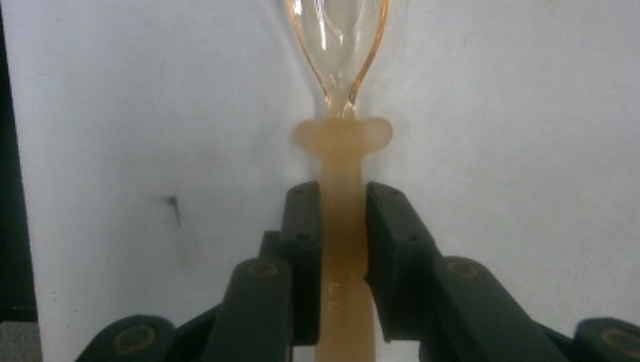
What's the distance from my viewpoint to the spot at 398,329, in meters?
0.070 meters

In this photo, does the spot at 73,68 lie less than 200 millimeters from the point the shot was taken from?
yes

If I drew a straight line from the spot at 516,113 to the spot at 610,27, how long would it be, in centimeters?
3.5 centimeters

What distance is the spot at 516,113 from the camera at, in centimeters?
10.8 centimeters

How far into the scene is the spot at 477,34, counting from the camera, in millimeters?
104 millimeters

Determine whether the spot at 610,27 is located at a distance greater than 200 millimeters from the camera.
no

